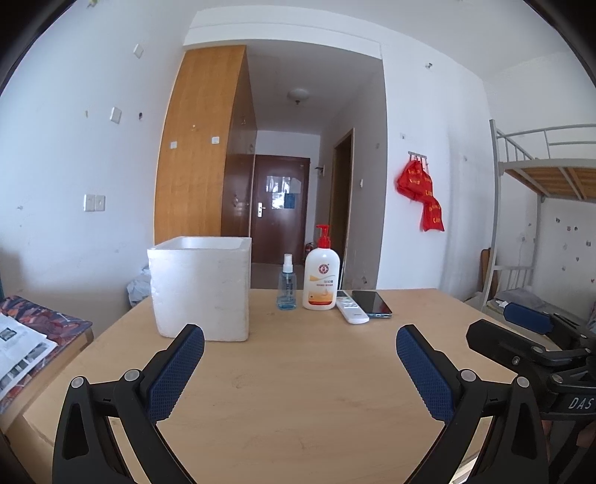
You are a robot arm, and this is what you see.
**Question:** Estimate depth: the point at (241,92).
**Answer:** The point at (241,92) sits about 169.9cm away.

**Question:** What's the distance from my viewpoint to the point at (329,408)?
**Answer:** The camera is 23.5cm from the point at (329,408).

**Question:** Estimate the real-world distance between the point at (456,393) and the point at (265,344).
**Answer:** It comes to 35.7cm.

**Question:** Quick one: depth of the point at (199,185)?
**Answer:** 159.8cm.

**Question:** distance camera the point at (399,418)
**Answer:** The depth is 20.8cm.

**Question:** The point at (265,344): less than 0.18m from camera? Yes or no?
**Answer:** no

